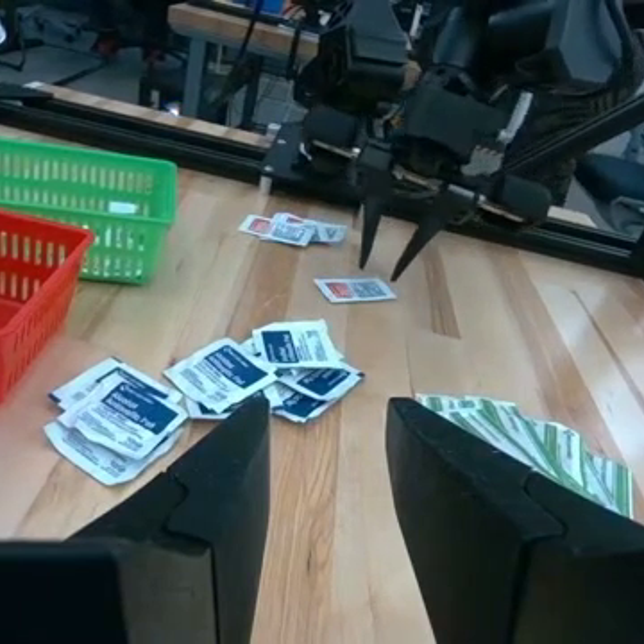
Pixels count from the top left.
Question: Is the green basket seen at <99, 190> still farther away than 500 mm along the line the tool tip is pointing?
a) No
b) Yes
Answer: a

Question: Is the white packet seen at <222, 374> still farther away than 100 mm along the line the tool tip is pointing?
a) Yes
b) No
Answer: a

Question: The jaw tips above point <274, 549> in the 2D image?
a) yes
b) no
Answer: a

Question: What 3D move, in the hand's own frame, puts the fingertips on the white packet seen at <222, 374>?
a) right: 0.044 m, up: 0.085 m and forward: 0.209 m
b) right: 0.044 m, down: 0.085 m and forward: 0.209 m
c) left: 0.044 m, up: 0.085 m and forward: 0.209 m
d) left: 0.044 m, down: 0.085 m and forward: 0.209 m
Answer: d

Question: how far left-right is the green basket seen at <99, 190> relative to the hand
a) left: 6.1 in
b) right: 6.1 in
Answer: a

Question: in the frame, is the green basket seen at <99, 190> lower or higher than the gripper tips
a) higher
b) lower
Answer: a

